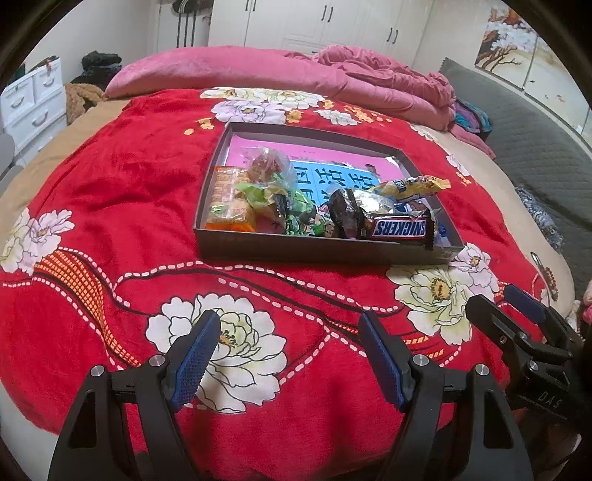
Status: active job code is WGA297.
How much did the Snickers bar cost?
I can't tell from the photo what the Snickers bar cost.

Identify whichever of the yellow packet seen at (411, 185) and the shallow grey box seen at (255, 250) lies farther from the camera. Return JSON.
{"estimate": "yellow packet"}

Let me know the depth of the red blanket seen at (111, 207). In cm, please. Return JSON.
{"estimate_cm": 20.8}

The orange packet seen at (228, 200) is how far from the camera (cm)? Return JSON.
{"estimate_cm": 20.2}

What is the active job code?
The active job code is WGA297.

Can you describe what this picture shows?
A shallow dark box of wrapped snacks and sweets sits on a red floral bed cover, with black and blue gripper fingers in the foreground. Behind it are a bunched pink cover, a grey padded headboard and white cupboards.

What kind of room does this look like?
It looks like a bedroom.

